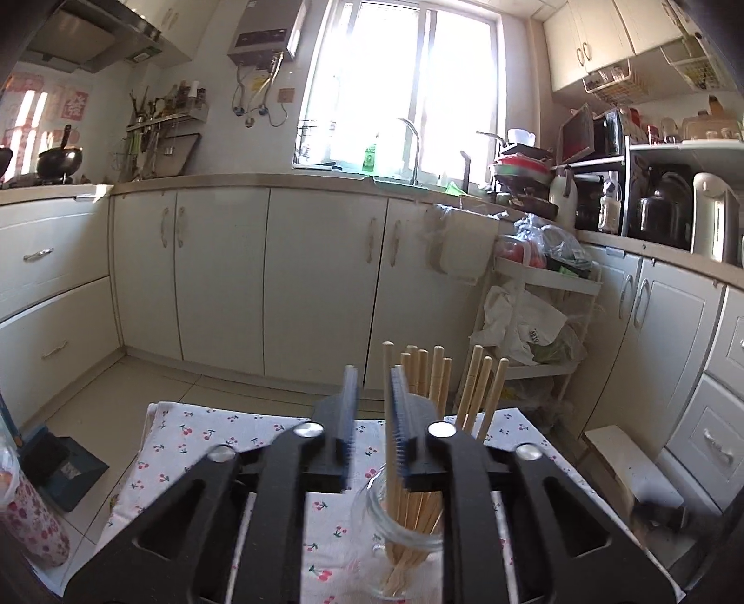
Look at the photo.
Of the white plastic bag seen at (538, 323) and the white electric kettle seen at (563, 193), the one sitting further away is the white electric kettle.
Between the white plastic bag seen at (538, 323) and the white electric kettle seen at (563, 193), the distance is 0.66 m.
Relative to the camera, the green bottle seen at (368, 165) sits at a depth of 1.32 m.
